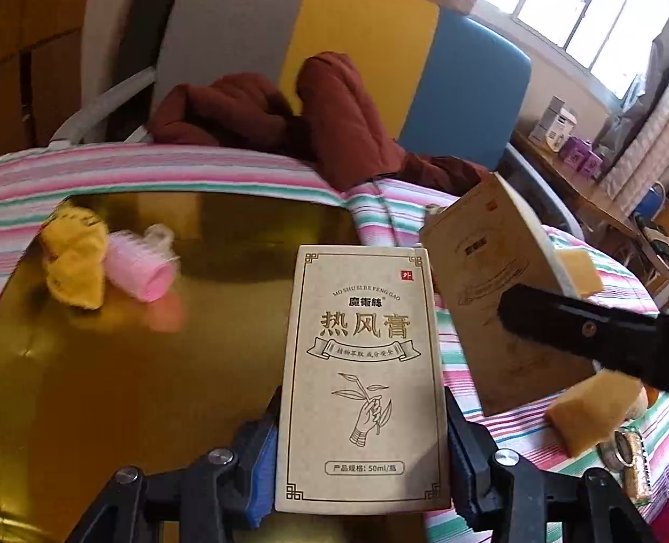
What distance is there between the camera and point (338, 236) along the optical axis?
0.946 feet

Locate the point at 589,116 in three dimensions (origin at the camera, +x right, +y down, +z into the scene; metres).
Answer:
(1.176, -0.789, 1.083)

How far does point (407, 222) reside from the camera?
1.260 ft

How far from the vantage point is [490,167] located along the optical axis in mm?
959

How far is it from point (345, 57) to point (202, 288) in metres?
0.411

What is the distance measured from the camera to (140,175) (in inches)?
13.15

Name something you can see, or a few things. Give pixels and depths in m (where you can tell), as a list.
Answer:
- gold tray (102, 414): 0.157 m
- pink hair roller (140, 270): 0.206 m
- yellow soft toy (73, 264)
- beige carton (364, 371): 0.101 m

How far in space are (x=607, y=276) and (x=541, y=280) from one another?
2.010ft

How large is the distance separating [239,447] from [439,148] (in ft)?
3.274

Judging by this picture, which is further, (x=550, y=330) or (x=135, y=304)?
(x=135, y=304)

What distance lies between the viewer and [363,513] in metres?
0.075

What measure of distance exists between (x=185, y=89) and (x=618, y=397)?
58.0cm

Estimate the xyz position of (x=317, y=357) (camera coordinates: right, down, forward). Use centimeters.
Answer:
(-0.6, 2.8, 10.4)

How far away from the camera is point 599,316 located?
8.5 centimetres

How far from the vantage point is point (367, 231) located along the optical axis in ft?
1.138

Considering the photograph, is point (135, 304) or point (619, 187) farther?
point (619, 187)

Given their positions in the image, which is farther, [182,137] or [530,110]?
[530,110]

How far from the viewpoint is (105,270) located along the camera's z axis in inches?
8.00
